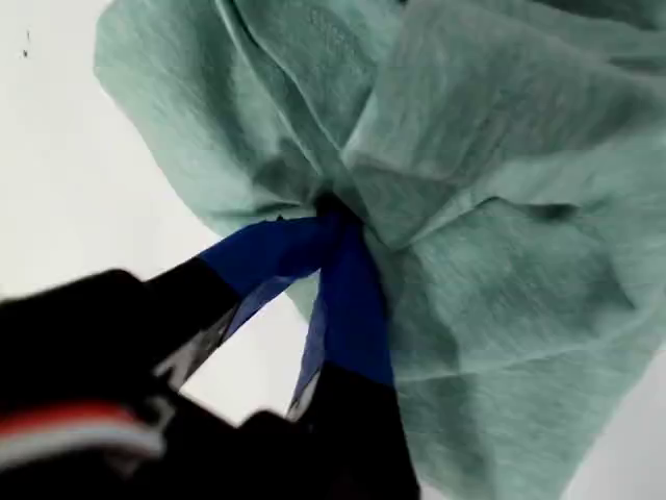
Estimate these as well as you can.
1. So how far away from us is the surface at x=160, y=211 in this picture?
226 mm
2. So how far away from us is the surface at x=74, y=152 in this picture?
243 mm
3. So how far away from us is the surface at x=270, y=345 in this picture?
215 mm
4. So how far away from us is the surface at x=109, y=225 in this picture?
243 mm
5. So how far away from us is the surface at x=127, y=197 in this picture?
233 mm
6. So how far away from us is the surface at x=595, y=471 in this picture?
163 mm
